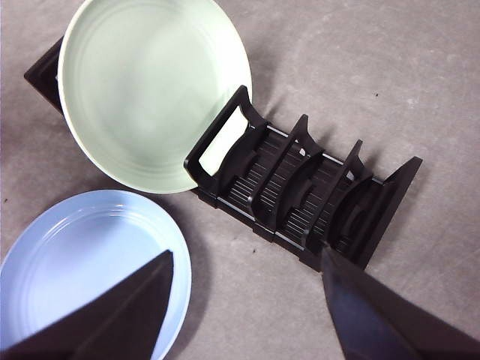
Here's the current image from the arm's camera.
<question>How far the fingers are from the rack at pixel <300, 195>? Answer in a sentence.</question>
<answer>The gap between the jaw tips and the rack at pixel <300, 195> is about 23.9 centimetres.</answer>
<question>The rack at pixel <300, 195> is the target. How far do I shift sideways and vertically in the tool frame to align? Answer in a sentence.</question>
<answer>To line the gripper up with the rack at pixel <300, 195> in its own frame, it should move 5.7 centimetres right and 7.2 centimetres down.</answer>
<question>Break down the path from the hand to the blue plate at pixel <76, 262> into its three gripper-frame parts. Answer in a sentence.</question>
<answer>Getting the fingertips onto the blue plate at pixel <76, 262> requires moving 18.0 centimetres left, 14.1 centimetres down and 20.0 centimetres forward.</answer>
